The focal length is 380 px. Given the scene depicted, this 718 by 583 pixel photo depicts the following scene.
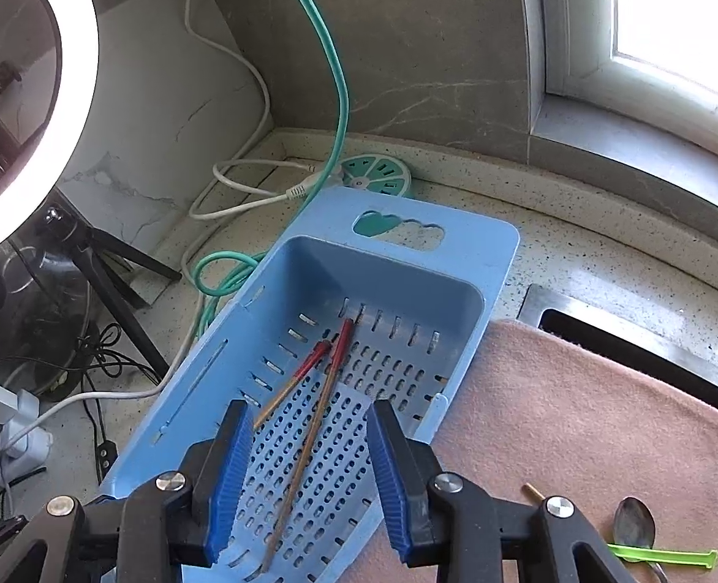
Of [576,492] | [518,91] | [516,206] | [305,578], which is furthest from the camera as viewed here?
[516,206]

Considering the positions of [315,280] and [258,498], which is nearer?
[258,498]

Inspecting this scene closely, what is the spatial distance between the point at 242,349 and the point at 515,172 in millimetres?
317

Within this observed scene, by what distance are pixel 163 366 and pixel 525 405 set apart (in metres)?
0.334

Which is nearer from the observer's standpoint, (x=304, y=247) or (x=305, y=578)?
(x=305, y=578)

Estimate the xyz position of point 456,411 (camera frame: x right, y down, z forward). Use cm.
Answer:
(6.8, 8.1, 24.6)

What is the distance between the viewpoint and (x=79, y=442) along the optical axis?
1.065 feet

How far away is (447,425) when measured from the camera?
9.48 inches

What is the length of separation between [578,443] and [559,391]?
40mm

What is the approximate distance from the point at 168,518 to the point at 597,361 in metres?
0.274

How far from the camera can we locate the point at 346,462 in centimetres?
26.2

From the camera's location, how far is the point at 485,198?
0.404m

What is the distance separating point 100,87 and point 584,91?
1.741 ft

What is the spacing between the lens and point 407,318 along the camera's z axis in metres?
0.311

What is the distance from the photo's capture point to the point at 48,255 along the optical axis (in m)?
0.420

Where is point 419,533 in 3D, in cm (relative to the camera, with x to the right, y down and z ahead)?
(1.4, 4.8, 6.5)

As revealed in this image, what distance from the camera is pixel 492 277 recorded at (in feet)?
0.787

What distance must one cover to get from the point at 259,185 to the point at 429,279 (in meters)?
0.352

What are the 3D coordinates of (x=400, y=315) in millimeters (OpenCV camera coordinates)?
(35, 19, 315)

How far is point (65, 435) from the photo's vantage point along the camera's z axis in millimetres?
334

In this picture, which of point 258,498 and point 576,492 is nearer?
point 576,492

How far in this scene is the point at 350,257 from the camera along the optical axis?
0.967ft

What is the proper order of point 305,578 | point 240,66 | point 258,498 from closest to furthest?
1. point 305,578
2. point 258,498
3. point 240,66
